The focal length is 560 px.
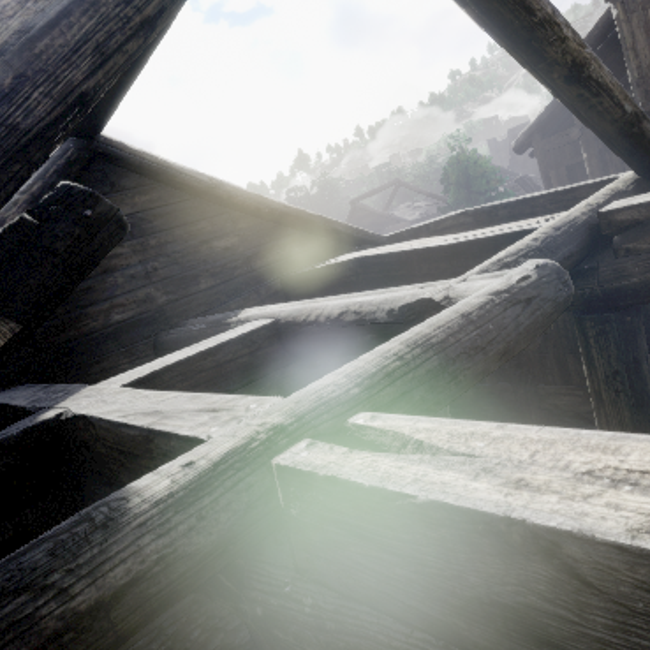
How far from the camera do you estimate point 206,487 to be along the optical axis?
1866 mm

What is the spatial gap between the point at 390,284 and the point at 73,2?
5.14m

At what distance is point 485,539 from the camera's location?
130cm

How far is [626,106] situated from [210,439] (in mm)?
4936

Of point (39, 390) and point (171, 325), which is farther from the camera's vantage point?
point (171, 325)

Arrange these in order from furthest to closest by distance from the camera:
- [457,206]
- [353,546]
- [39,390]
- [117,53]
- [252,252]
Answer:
[457,206] > [252,252] > [39,390] > [117,53] > [353,546]

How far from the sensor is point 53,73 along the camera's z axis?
1.67 metres

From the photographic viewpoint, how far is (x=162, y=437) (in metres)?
2.45

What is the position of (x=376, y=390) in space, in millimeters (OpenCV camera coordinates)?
(213, 270, 2380)

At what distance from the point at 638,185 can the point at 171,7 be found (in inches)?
211

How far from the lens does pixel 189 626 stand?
23.5 feet

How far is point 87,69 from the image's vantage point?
1.77 metres

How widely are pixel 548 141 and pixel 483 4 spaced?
56.4 feet

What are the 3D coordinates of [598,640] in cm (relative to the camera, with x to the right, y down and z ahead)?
(55, 63, 117)

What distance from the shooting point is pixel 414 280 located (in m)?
6.34

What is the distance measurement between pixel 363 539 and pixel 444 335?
135cm

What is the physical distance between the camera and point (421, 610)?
1.52 meters

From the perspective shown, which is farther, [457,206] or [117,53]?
[457,206]

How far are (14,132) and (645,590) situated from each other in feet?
6.20

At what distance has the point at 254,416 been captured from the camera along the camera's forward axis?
2.19 metres

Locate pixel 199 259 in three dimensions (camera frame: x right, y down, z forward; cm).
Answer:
(-166, -88, 744)

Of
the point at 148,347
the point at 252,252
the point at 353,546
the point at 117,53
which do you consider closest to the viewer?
the point at 353,546

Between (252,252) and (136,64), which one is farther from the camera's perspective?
(252,252)
